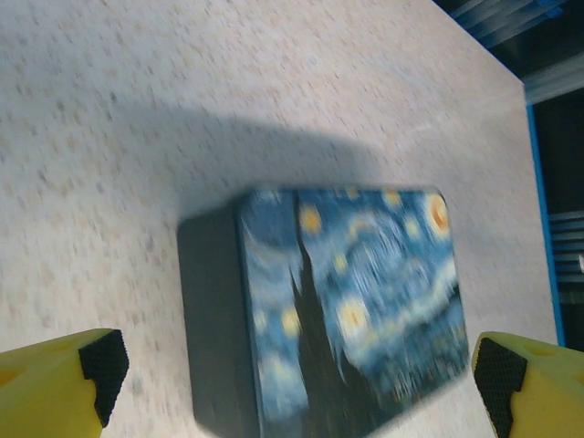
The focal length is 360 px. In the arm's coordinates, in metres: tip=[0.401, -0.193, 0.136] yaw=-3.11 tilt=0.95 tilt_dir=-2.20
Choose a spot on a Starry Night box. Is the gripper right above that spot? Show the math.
Starry Night box: at (325, 321)
Going straight down, the gripper lands at: (144, 322)
Error right in the image ≈ 0.059 m
Error up in the image ≈ 0.002 m
Image right, in the arm's axes = (cos(yaw), sin(yaw)) = (cos(-3.11), sin(-3.11)) = (-1.000, -0.032)
Image up, in the arm's axes = (-sin(yaw), cos(yaw)) = (0.032, -1.000)
Move = error right · image right + error up · image up = 0.059 · (-1.000, -0.032) + 0.002 · (0.032, -1.000) = (-0.059, -0.004) m
Goal = tip + move = (0.401, -0.193) + (-0.059, -0.004) = (0.342, -0.197) m
Distance to move = √((-0.059)² + (-0.004)²) = 0.059 m
Lined up (within 0.02 m)? 0.059 ≥ 0.02, so no
